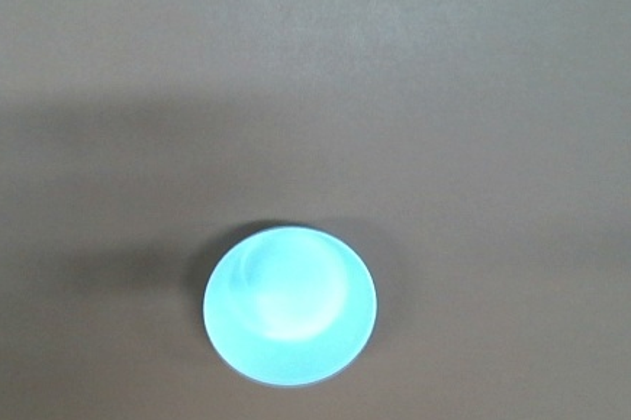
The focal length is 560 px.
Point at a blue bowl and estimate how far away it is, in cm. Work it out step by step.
Location: (290, 306)
Edge pixels: (203, 306), (376, 306)
Size in pixels = 376 − 203 = 173 px
Real size ≈ 12.3 cm
Distance from the camera = focal length × real size ÷ size in pixels = 560 × 12.3 ÷ 173 = 39.8 cm
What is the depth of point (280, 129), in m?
0.385
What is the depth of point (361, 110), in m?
0.380
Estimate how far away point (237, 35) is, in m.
0.363
